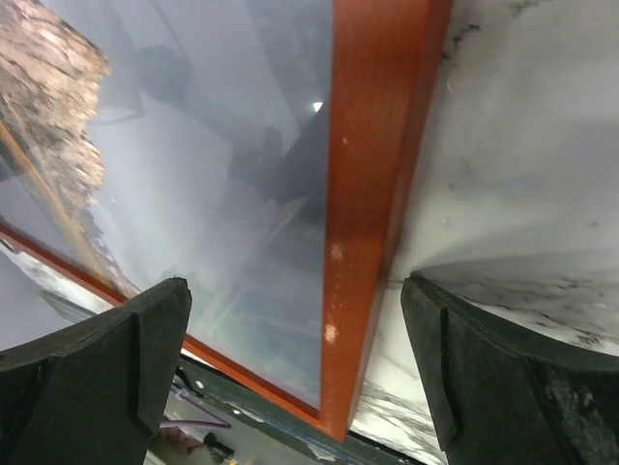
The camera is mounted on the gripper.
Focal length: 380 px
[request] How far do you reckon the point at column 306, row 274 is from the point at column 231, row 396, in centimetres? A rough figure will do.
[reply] Straight line: 33 cm.
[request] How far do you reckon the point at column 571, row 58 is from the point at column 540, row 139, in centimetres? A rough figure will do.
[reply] Straight line: 2 cm.
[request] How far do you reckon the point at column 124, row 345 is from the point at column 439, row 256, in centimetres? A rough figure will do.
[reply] Straight line: 10 cm.
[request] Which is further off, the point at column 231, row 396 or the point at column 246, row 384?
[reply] The farther one is the point at column 231, row 396.
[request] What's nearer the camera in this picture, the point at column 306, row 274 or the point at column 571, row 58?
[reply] The point at column 571, row 58 is closer to the camera.
